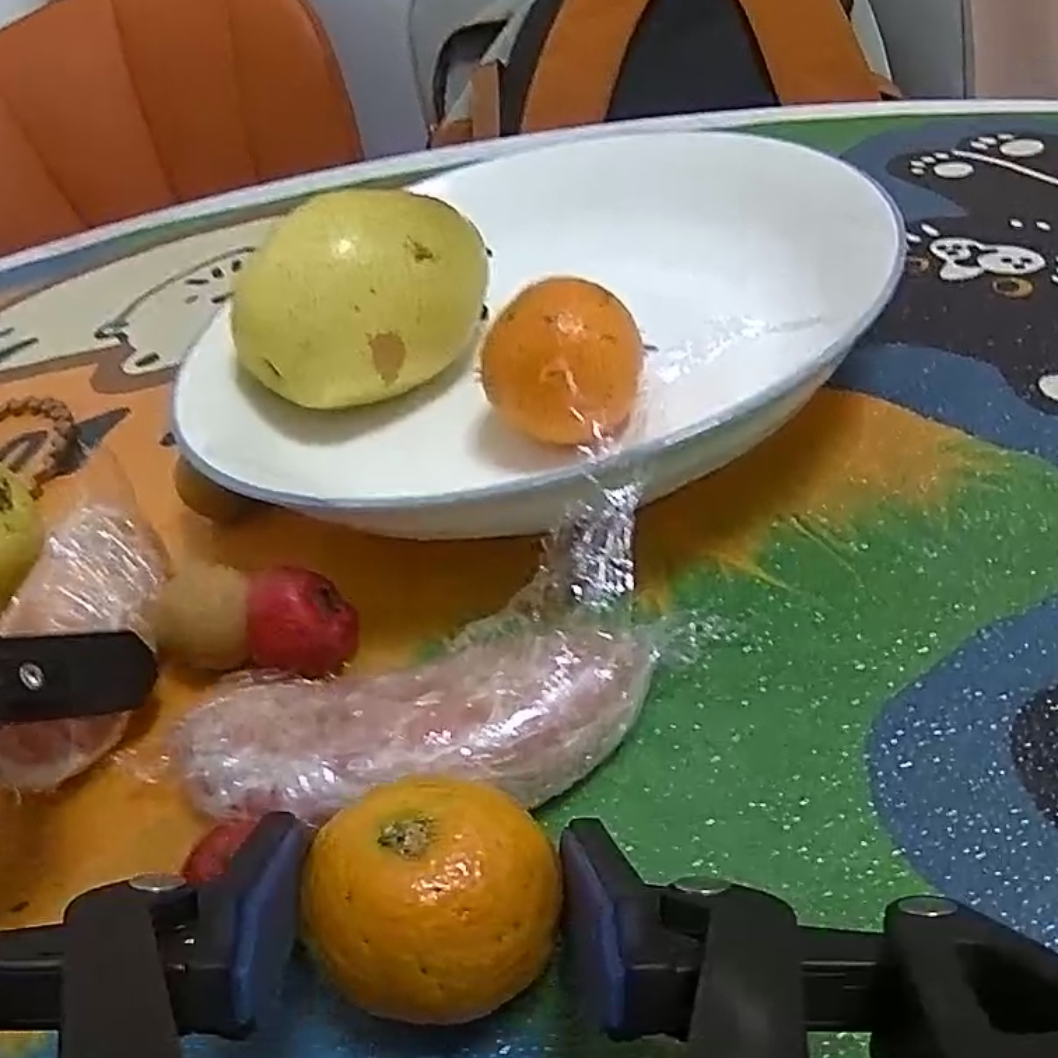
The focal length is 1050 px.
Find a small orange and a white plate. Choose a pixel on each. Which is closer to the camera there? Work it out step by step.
Small orange: at (434, 885), depth: about 12.6 cm
White plate: at (753, 254), depth: about 29.3 cm
Comparison: 12.6 < 29.3
Closer: small orange
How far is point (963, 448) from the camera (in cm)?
22.9
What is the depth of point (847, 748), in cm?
18.0
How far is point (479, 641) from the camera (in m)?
0.205
